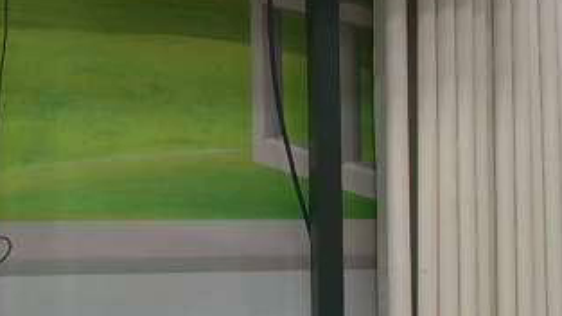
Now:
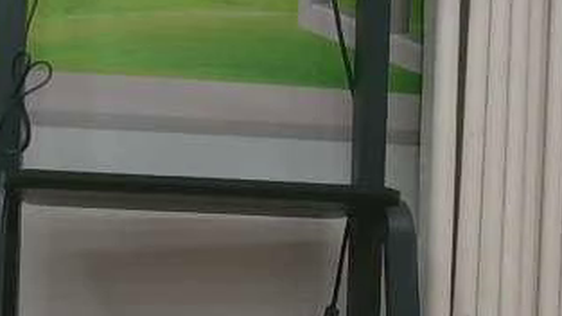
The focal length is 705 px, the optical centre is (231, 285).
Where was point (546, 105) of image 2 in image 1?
[495, 236]
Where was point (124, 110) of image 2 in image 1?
[86, 254]
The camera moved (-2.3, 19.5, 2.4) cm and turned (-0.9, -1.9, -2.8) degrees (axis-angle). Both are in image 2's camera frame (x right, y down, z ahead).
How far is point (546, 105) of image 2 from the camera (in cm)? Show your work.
Same point in image 1: (495, 236)
Lens distortion: small
With the camera's turn undone = (495, 236) rotated by (0.9, 1.9, 2.8) degrees = (525, 238)
Disparity in y = 238 - 105 = 133 px
Pixels from centre = 238 - 285 = -47 px
Depth = (focal length * move down - pixels from centre * move ahead) / disparity = (705 * 19.5 - (-47) * 2.4) / 133 = (13747.5 - (-112.8)) / 133 = 13860.3 / 133 = 104.2 cm
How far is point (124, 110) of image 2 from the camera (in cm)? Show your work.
Same point in image 1: (86, 254)
Lens distortion: small
With the camera's turn undone = (86, 254) rotated by (0.9, 1.9, 2.8) degrees = (112, 237)
Disparity in y = 237 - 110 = 127 px
Pixels from centre = 237 - 285 = -48 px
Depth = (focal length * move down - pixels from centre * move ahead) / disparity = (705 * 19.5 - (-48) * 2.4) / 127 = (13747.5 - (-115.2)) / 127 = 13862.7 / 127 = 109.2 cm
